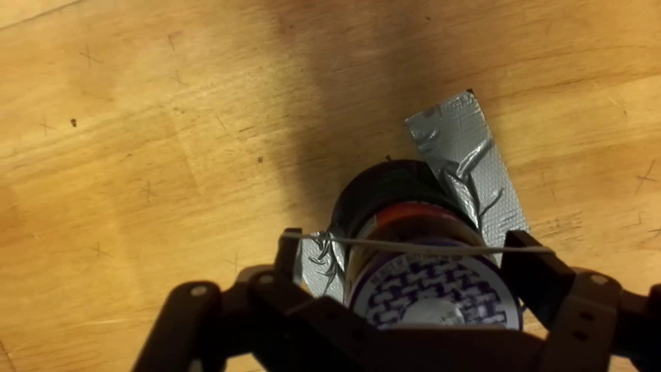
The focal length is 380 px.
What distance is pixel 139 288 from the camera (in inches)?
12.12

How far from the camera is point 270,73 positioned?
26.8cm

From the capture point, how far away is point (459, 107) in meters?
0.262

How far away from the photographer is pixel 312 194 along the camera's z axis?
28.2cm

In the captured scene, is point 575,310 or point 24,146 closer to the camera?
point 575,310

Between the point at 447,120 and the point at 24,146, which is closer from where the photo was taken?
the point at 447,120

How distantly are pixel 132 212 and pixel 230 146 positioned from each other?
0.313ft

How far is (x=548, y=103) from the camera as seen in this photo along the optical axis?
0.257m

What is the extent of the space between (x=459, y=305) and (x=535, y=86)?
180 millimetres

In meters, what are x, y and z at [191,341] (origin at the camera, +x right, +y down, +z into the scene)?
(-0.032, 0.035, 0.088)

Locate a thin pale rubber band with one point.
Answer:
[382, 245]

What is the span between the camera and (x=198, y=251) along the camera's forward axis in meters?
0.298

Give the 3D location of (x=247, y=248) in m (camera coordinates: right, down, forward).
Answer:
(-0.066, 0.047, 0.294)

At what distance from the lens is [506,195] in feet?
0.888

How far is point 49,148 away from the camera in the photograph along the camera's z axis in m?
0.291

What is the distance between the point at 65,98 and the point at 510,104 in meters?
0.322

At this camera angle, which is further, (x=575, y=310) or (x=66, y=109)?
(x=66, y=109)

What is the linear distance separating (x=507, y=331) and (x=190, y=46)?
0.864ft
